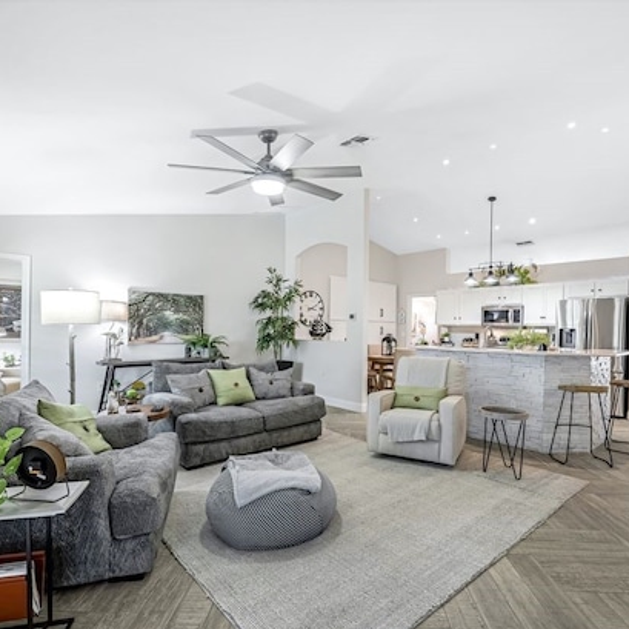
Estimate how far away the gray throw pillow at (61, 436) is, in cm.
231.4
